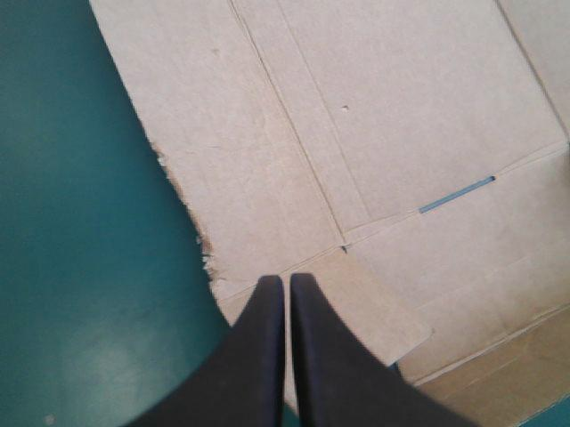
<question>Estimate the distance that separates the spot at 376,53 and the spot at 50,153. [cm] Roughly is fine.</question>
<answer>25 cm</answer>
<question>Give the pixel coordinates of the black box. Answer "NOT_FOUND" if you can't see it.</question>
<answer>NOT_FOUND</answer>
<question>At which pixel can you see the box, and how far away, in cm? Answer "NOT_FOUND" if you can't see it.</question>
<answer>374,116, 32 cm</answer>
